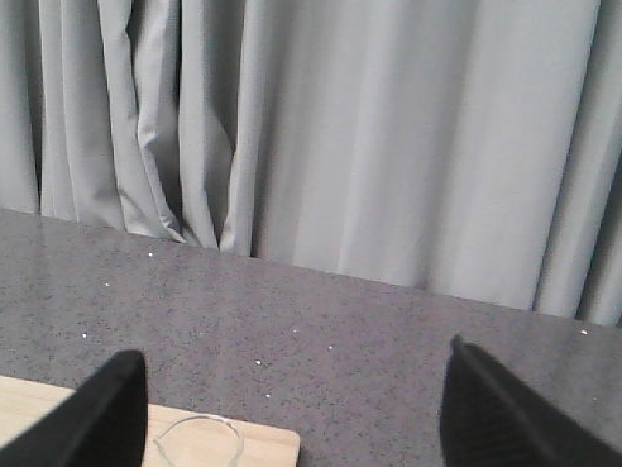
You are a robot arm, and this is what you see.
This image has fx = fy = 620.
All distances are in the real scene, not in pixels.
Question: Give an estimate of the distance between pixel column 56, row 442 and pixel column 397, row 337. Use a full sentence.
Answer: A straight line from pixel column 56, row 442 to pixel column 397, row 337 would be 580 mm long.

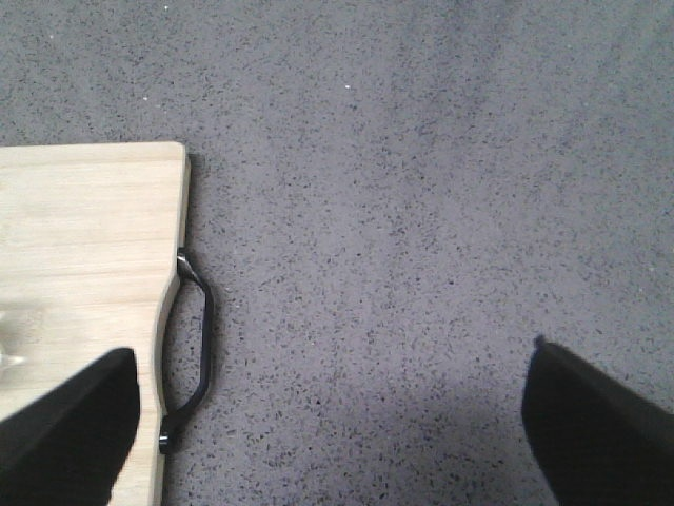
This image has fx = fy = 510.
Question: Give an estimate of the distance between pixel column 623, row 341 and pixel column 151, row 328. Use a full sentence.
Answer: A straight line from pixel column 623, row 341 to pixel column 151, row 328 would be 267 mm long.

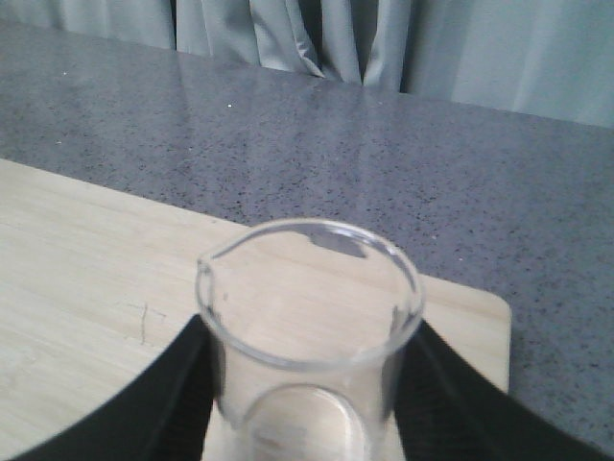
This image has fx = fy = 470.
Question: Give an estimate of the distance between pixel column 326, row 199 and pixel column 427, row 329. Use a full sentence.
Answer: A straight line from pixel column 326, row 199 to pixel column 427, row 329 would be 189 mm long.

